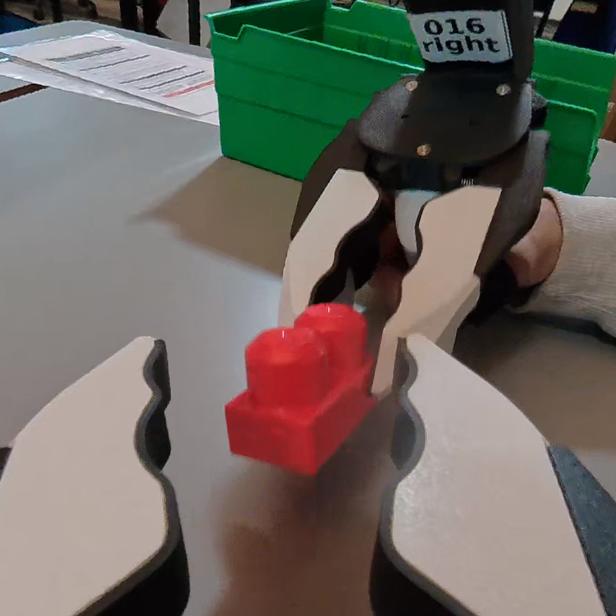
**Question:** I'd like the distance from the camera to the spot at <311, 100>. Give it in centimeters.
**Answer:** 41.3

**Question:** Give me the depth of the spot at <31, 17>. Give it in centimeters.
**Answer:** 383.3

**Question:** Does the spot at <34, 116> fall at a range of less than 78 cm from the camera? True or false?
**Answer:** True

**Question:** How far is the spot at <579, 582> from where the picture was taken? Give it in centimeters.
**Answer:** 6.5

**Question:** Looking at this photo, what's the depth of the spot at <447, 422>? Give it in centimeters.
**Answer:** 9.4

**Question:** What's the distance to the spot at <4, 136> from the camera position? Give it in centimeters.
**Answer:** 45.7

